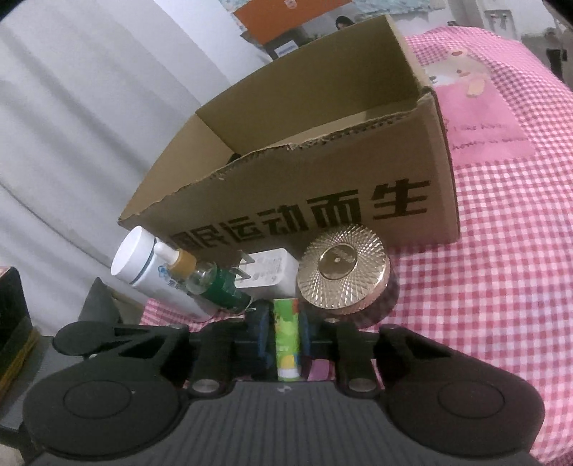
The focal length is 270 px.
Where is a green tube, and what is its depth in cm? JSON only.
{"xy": [287, 338], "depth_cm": 10.8}
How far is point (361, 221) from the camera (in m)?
0.16
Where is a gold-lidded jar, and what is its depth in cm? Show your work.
Pixel: (345, 269)
Endpoints: (299, 288), (387, 253)
Span in the image = sqrt((387 - 299)**2 + (288 - 253)**2) = 95 px
Physical span ~ 5.6 cm
Depth = focal length * physical span / span in the image = 270 * 5.6 / 95 = 15.9 cm
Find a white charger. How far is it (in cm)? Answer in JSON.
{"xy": [273, 269], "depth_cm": 17.4}
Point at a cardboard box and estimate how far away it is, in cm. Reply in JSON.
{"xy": [355, 107], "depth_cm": 29.1}
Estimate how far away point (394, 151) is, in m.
0.11
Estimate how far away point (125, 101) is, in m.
0.96
